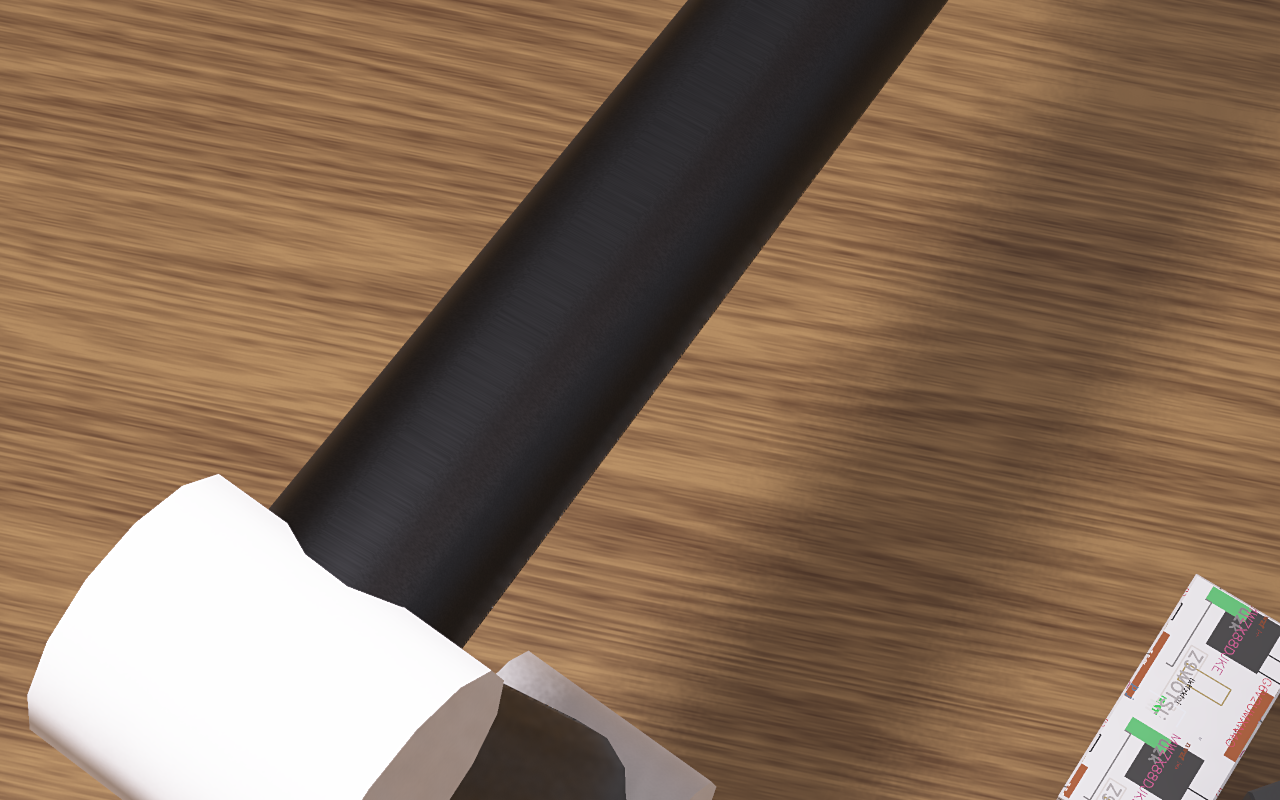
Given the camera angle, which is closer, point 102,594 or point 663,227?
point 102,594

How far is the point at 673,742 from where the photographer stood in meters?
1.109

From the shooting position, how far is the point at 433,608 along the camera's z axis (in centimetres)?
60.2

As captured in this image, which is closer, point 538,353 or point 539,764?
point 538,353

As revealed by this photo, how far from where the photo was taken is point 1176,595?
113.5 cm

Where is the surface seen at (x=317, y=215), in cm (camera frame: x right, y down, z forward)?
(-12.9, -7.4, 119.8)

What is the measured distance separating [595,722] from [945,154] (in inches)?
15.36

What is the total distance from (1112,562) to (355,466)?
0.583 meters

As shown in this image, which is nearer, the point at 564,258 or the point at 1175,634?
the point at 564,258

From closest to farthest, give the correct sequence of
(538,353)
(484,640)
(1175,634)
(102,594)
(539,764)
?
1. (102,594)
2. (538,353)
3. (539,764)
4. (1175,634)
5. (484,640)

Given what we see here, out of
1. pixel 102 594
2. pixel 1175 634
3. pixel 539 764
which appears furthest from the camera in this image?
pixel 1175 634

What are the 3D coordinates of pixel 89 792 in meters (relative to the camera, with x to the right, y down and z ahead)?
(-0.202, 0.144, 1.099)

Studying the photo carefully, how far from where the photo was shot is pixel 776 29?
68.4cm

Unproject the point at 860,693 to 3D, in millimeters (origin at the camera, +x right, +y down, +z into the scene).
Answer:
(82, 110, 1118)

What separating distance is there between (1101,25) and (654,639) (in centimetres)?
32.7

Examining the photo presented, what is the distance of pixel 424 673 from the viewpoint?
57.7 cm

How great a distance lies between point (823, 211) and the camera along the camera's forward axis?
47.26 inches

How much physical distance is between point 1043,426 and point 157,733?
0.641 m

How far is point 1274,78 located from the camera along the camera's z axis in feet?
4.027

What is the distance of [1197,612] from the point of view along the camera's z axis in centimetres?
93.7

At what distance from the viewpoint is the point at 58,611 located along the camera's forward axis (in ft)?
3.700

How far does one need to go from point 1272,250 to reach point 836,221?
0.572ft

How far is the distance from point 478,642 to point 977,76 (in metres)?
0.316
